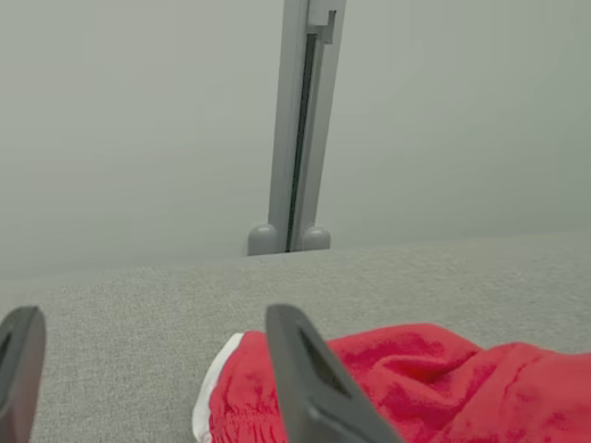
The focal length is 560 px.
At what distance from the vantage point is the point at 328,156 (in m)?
0.736

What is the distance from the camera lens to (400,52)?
0.705 m

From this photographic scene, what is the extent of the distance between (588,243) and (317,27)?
14.08 inches

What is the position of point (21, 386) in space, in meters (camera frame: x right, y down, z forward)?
(-0.041, 0.025, 0.077)

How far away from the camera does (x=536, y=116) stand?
796mm

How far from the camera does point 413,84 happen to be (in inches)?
28.61

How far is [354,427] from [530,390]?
0.152 meters

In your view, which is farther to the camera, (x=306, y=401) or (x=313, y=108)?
(x=313, y=108)

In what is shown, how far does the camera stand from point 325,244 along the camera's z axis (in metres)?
0.787

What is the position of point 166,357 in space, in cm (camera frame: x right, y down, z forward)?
(-7.0, 7.4, 29.6)

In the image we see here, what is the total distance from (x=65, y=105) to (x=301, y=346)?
0.603m

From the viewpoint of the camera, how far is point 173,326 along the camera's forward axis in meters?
0.327

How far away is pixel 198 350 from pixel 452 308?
0.532ft

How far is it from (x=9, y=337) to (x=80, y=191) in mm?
619

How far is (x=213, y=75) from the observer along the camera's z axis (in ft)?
2.165

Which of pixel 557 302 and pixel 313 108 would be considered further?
pixel 313 108

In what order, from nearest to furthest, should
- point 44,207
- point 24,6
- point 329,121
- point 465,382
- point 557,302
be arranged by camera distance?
1. point 465,382
2. point 557,302
3. point 24,6
4. point 44,207
5. point 329,121

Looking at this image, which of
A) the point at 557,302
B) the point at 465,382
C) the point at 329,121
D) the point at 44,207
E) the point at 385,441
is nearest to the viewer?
the point at 385,441

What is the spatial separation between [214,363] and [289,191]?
0.503 metres

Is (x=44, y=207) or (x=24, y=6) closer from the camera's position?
(x=24, y=6)

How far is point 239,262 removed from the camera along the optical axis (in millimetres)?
420

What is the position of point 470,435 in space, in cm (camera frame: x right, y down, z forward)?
(5.9, 7.3, 20.0)

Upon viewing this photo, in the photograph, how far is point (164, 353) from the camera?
0.986 ft
